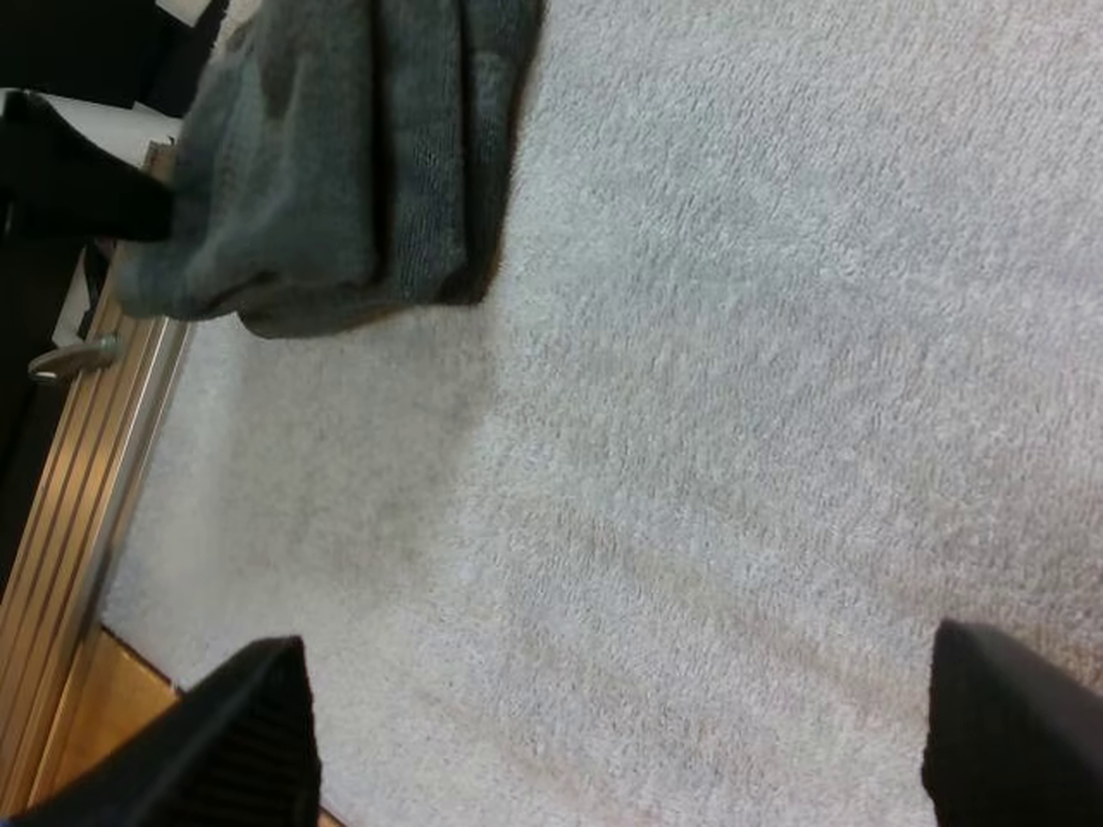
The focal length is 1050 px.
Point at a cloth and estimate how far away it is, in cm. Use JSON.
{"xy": [342, 154], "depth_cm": 40.0}
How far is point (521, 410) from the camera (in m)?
0.406
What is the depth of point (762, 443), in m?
0.345
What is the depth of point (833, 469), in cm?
32.9
